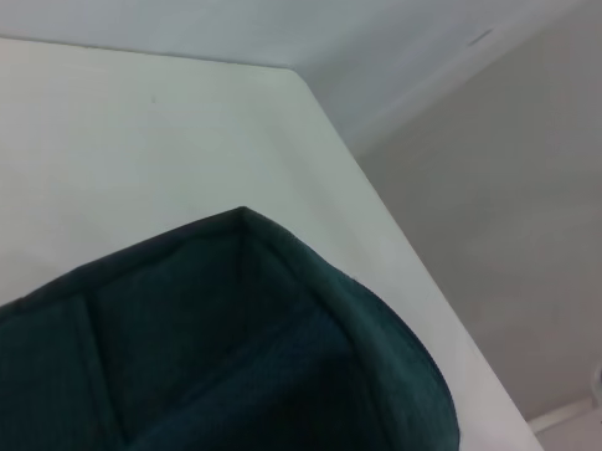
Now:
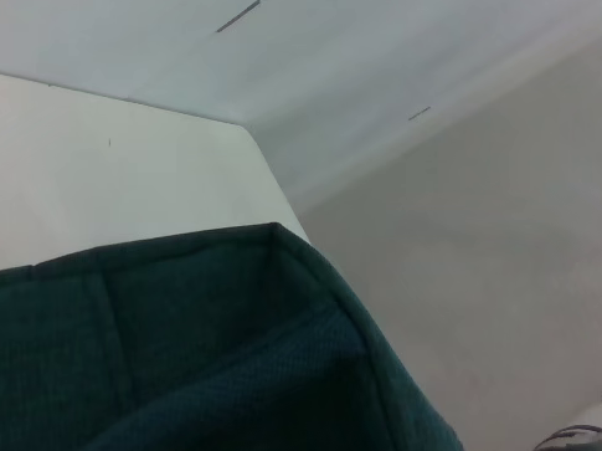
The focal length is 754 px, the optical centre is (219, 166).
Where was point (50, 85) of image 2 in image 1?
[86, 46]
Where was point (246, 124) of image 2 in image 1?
[295, 67]
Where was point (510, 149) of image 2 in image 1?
[582, 67]
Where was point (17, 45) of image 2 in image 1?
[46, 9]
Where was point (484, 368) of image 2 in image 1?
[565, 295]
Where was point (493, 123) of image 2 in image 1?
[562, 41]
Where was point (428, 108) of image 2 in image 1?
[490, 32]
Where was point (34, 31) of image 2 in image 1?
out of view
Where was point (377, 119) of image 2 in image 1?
[436, 49]
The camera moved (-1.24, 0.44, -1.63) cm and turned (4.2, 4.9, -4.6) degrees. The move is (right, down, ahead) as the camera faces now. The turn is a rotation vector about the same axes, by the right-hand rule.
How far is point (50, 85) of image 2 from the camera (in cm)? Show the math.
In image 1: (86, 46)
Lens distortion: small
With the camera's turn undone = (86, 46) rotated by (-4.2, -4.9, 4.6) degrees = (28, 87)
Parallax in x = 28 − 50 = -22 px
Pixels from centre = 28 − 219 = -191 px
Depth = (focal length × move right − pixels from centre × move ahead) / parallax = (754 × (-1.24) − (-191) × (-1.63)) / (-22) = (-934.96 − 311.33) / (-22) = -1246.29 / (-22) = 56.6 cm
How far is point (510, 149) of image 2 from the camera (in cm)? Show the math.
In image 1: (582, 67)
Lens distortion: small
With the camera's turn undone = (582, 67) rotated by (-4.2, -4.9, 4.6) degrees = (508, 151)
Parallax in x = 508 − 510 = -2 px, too small to triangulate
Depth by eye ≈ 143.8 cm
